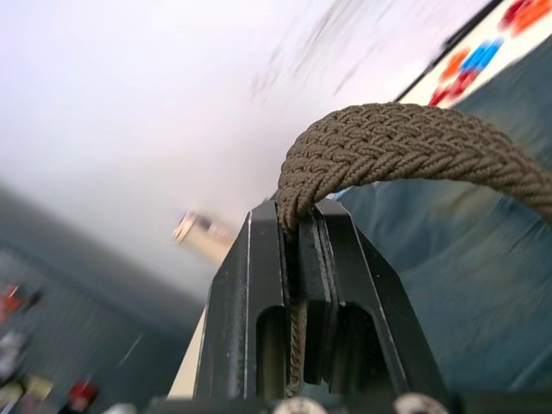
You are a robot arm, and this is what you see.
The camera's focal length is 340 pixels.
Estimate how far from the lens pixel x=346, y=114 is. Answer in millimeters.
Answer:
about 77 millimeters
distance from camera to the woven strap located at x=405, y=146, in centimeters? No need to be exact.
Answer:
about 7 centimeters
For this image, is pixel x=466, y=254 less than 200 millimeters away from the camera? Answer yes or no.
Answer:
no
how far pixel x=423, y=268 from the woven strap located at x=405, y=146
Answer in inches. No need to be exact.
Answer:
about 10 inches
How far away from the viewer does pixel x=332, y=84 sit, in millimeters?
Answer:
about 621 millimeters
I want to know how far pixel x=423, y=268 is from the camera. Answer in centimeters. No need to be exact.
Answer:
about 30 centimeters
